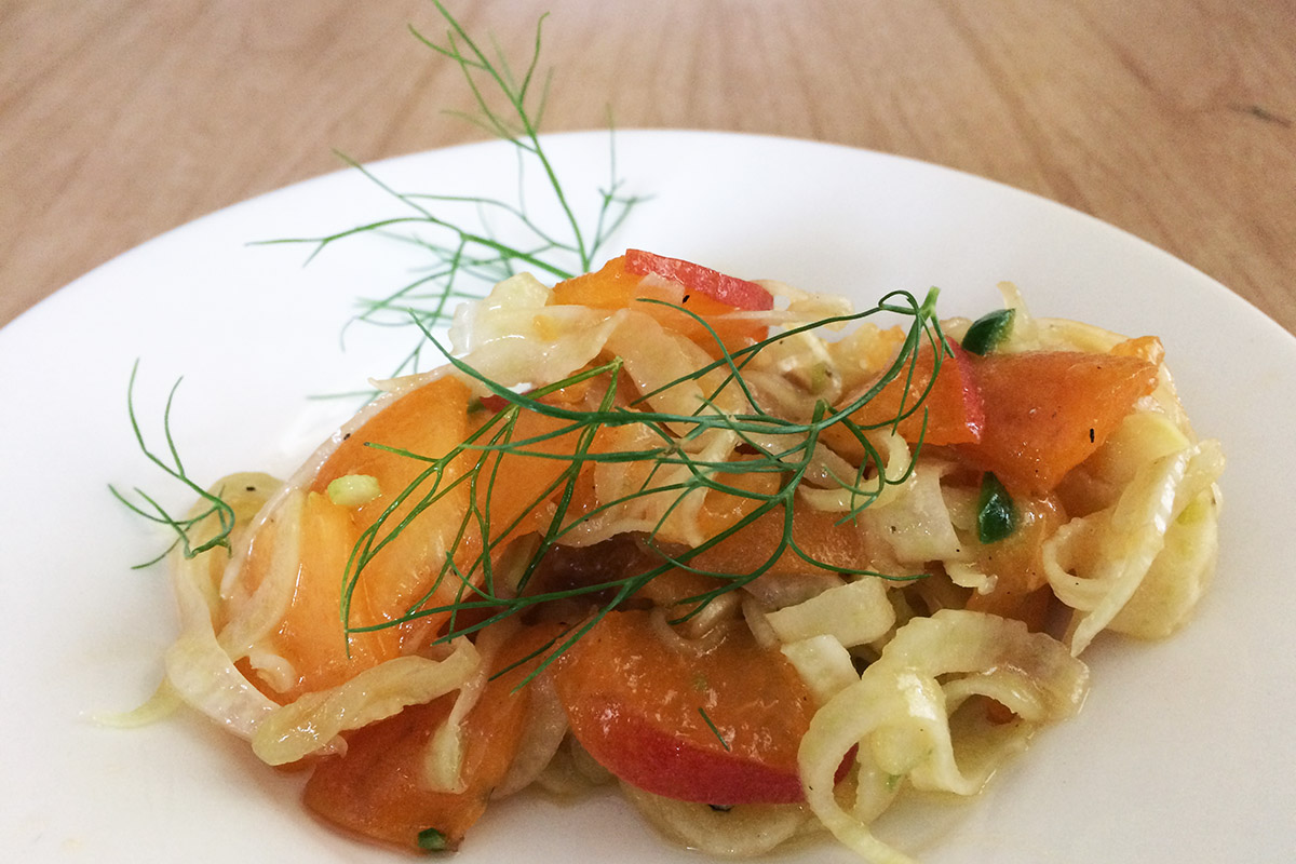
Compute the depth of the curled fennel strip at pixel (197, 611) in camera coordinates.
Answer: 19.4 centimeters
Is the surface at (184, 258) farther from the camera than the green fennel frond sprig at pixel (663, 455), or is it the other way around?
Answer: the surface at (184, 258)
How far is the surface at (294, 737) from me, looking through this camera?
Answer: 18.1 centimeters
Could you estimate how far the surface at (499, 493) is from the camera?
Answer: 18.9 centimeters
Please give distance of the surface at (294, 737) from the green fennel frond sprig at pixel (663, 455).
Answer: 6.3 centimeters
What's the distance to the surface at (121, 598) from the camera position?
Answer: 19.8 centimeters
